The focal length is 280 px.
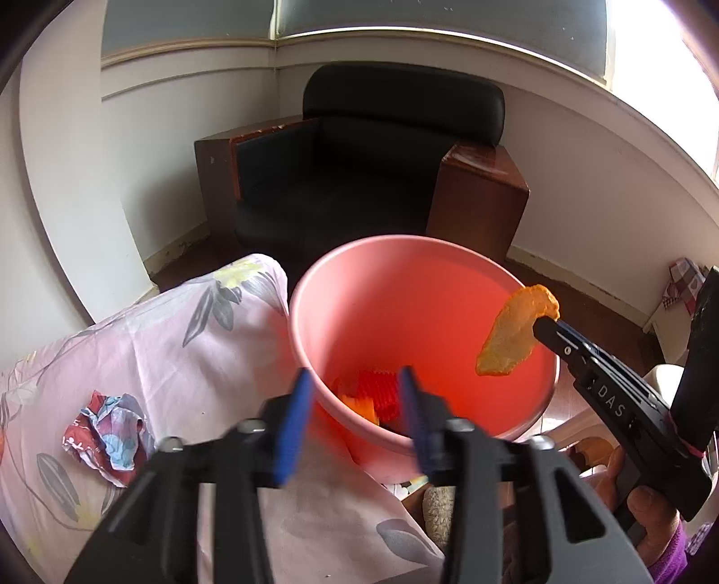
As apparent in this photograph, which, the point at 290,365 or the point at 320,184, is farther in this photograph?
the point at 320,184

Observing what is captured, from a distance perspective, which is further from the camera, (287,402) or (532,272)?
(532,272)

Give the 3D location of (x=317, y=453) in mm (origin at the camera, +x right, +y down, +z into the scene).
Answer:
(-25, 91, 151)

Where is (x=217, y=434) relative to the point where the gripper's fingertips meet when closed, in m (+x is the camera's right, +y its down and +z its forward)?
(-0.098, 0.056, 0.031)

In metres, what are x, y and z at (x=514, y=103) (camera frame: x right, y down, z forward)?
(0.626, -0.805, 0.751)

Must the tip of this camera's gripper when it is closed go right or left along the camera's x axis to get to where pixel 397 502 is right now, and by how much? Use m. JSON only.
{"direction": "right", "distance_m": 0.026}

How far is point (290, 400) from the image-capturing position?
0.095 metres

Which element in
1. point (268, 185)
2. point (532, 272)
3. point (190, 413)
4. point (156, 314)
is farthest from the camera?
point (532, 272)

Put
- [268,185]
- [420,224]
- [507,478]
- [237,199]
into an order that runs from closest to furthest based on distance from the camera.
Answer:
[507,478] < [420,224] < [237,199] < [268,185]

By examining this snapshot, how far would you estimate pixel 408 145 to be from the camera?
847 millimetres

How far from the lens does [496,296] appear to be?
264 mm

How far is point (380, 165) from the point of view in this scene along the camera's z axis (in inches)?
35.77

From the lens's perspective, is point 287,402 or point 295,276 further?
point 295,276

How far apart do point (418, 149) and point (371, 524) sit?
100.1 cm

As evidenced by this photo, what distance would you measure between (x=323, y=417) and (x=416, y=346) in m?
0.194

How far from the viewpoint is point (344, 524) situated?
12.3cm

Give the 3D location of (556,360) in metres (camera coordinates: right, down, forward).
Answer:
(0.157, 0.044, 0.174)

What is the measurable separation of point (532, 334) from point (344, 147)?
989mm

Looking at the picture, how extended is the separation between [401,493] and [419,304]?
0.247 metres

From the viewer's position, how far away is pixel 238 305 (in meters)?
0.230

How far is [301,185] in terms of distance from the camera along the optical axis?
2.631 feet

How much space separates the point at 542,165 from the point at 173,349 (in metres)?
1.311

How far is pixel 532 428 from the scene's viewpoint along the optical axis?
64.3 cm

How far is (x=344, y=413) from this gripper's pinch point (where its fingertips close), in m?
0.027

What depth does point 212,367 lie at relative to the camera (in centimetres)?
19.5

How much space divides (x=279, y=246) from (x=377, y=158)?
1.690 ft

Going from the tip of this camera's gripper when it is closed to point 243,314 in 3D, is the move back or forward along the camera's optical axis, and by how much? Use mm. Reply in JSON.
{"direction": "forward", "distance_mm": 95}
